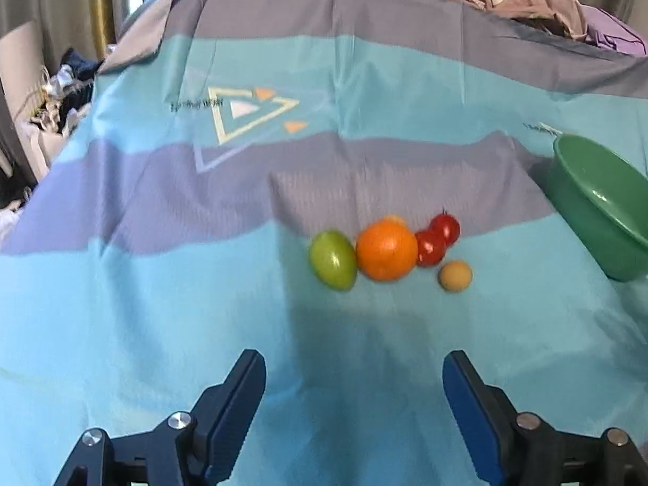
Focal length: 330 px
Versus the green fruit at (331, 260), is the small tan fruit at (455, 275) further right or further left in the image?
Answer:
right
Please state how far the orange at (387, 249) has to travel left/right, up/down and forward/back, in directions relative to the camera, to get to the small tan fruit at (455, 275). (Unit: inches) A rough figure will do.
Answer:
right: 2 / down: 1 / forward: 1
Fingers open to 2in. Is the green fruit at (331, 260) narrow enough for them? True or false?
Answer:
true
